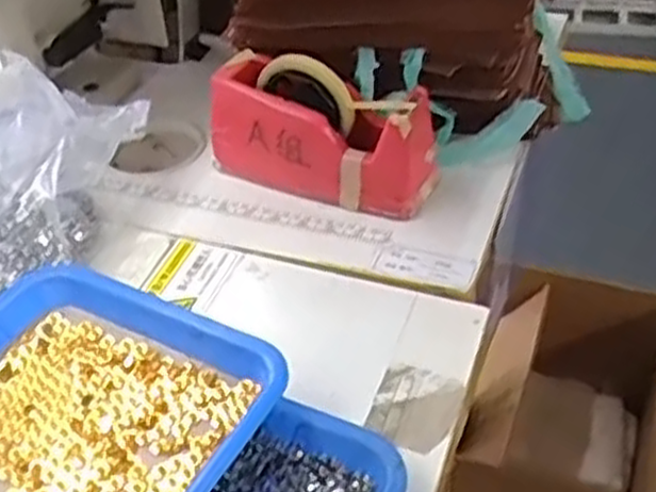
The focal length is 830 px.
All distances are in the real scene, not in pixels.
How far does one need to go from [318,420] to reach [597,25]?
212.7cm

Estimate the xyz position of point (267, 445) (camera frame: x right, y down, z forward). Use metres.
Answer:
(-0.039, 0.129, 0.537)

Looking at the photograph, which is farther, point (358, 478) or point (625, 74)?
point (625, 74)

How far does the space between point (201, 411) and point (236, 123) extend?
0.285 meters

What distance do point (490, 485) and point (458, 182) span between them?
45.8 cm

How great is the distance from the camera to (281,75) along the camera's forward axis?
700 millimetres

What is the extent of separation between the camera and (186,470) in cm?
49.8

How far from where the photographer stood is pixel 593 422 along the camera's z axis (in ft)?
4.081

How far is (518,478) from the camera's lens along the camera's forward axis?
1.019m

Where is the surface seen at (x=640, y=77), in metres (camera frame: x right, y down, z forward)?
(0.836, -0.452, 2.255)

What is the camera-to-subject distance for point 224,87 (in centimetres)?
71.5

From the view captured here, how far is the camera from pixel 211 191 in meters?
0.765

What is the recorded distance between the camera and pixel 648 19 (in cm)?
248.0

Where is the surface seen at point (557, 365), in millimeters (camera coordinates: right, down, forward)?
(347, 182, 1273)

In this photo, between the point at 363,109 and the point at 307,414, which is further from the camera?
the point at 363,109

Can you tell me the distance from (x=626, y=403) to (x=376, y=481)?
890 millimetres

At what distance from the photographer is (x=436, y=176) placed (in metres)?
0.711

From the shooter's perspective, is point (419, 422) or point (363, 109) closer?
point (419, 422)

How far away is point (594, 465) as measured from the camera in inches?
47.94

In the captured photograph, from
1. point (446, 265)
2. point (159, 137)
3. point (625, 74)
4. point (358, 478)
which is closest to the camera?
point (358, 478)

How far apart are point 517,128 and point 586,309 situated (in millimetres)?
523

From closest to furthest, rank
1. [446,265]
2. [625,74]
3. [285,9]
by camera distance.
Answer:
[446,265] < [285,9] < [625,74]

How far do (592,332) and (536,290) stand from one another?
107 mm
